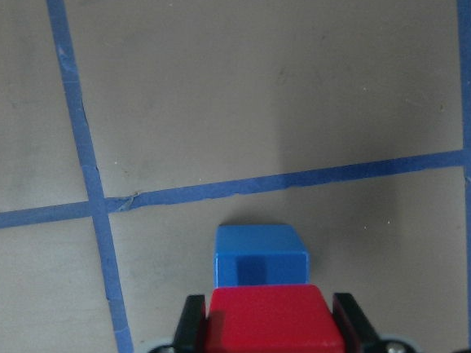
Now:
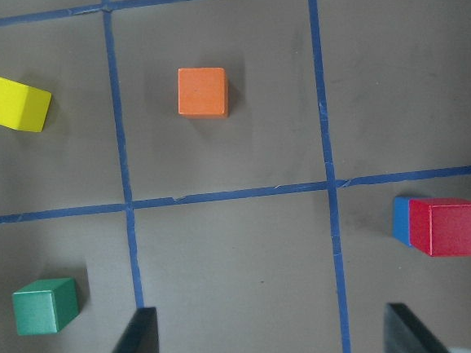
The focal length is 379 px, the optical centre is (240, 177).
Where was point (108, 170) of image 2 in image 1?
out of view
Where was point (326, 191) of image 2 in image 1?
[89, 219]
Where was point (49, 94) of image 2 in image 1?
out of view
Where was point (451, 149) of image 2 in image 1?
[319, 135]
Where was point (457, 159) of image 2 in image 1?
[329, 153]
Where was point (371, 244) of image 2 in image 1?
[180, 311]
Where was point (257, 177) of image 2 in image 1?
out of view
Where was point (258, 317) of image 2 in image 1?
out of view
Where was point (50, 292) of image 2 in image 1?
out of view
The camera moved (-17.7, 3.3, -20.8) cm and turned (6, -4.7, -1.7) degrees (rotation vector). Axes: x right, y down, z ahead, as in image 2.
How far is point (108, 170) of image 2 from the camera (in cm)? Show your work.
Match in image 1: out of view, so can't triangulate
Depth by eye ≈ 45.7 cm
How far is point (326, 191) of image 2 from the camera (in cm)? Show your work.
Match in image 1: (89, 219)
Lens distortion: small
Corrected for the turn = (89, 219) rotated by (-6, 4.7, 1.7) degrees = (120, 254)
Parallax in x = 120 - 326 = -206 px
Pixels from centre = 120 - 240 = -120 px
Depth = (focal length · move right - pixels from centre · move ahead) / parallax = (379 · (-17.7) - (-120) · (-20.8)) / (-206) = (-6708.3 - 2496) / (-206) = -9204.3 / (-206) = 44.7 cm
